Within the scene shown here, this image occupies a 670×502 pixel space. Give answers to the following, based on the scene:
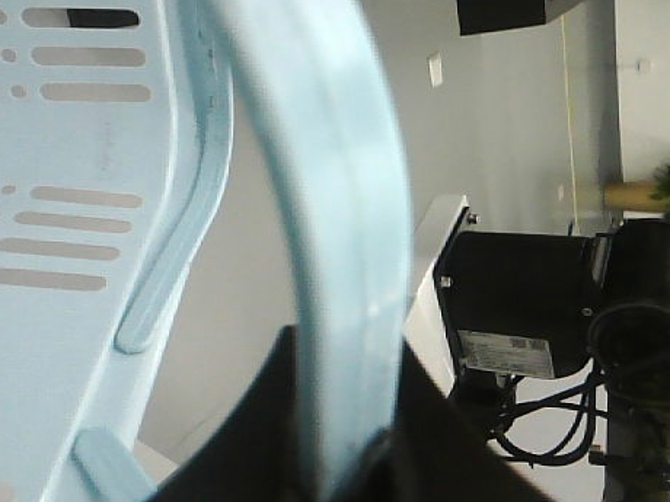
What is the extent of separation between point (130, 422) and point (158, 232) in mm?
83

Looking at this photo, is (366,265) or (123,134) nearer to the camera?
(366,265)

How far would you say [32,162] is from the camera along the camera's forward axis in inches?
11.86

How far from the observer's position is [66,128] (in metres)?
0.304

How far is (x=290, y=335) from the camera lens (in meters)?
0.105

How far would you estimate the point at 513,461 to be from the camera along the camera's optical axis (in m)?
0.519

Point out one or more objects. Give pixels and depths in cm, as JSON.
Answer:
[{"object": "pale handle", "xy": [326, 137], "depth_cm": 7.8}]

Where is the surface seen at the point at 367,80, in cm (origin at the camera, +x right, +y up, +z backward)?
(0.4, 2.0, -8.2)

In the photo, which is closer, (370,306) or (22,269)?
(370,306)

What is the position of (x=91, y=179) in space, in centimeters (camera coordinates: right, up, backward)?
(-10.2, 3.0, -30.0)

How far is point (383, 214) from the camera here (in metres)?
0.085

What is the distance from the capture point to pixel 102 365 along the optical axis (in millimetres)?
236

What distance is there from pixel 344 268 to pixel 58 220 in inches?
9.40

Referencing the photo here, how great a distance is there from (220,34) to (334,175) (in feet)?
0.064

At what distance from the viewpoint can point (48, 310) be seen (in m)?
0.261

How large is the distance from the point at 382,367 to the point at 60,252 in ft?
0.737

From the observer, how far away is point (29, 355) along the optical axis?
0.249 meters

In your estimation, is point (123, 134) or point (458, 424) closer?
point (458, 424)
